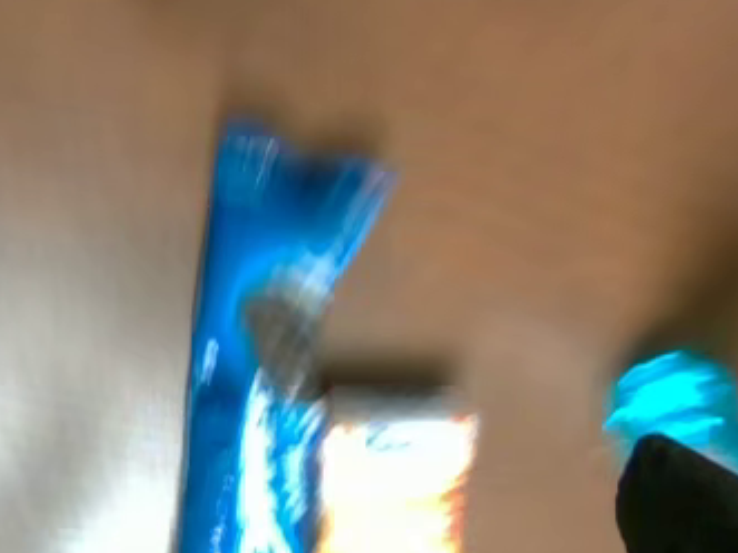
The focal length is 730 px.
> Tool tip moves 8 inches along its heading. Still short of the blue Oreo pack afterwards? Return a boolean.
false
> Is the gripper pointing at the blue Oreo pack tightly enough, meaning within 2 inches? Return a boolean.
true
